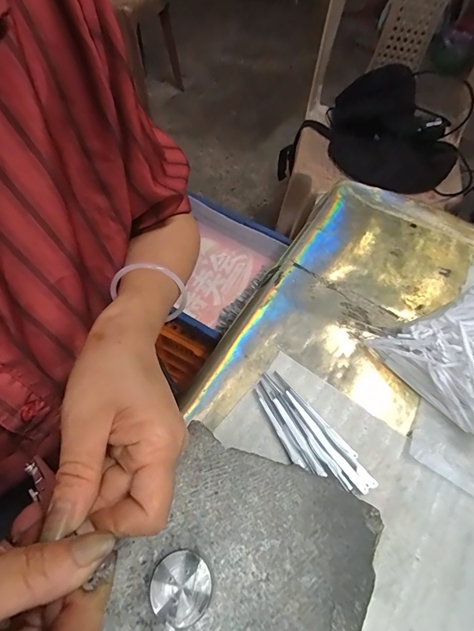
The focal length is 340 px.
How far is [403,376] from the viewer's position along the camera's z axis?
0.339 metres

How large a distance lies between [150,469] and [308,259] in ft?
1.074

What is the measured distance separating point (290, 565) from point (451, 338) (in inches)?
9.44

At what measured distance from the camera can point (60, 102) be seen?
216 mm

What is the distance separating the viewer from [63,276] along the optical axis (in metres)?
0.236

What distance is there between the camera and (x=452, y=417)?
1.037 ft

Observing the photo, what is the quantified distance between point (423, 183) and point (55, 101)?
0.808 m

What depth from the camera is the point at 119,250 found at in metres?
0.291

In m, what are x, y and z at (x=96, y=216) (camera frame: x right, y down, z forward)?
(-0.109, -0.078, 0.266)

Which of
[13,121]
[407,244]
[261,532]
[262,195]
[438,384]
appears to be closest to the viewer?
[13,121]

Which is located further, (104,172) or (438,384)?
(438,384)

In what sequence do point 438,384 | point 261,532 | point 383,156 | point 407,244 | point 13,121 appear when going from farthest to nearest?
point 383,156
point 407,244
point 438,384
point 261,532
point 13,121

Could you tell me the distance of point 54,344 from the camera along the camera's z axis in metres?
0.244

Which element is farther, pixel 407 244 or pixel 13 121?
pixel 407 244

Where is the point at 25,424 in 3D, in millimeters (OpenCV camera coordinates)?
(-152, 79, 246)

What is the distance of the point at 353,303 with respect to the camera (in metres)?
0.391

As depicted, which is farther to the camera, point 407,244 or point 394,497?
point 407,244

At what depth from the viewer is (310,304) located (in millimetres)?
388

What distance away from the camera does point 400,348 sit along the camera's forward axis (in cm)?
33.4

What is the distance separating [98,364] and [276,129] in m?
1.770

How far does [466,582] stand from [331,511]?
13.3cm

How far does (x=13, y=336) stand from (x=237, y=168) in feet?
4.614

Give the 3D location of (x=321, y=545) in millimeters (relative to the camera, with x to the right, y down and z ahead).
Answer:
(54, 147, 218)
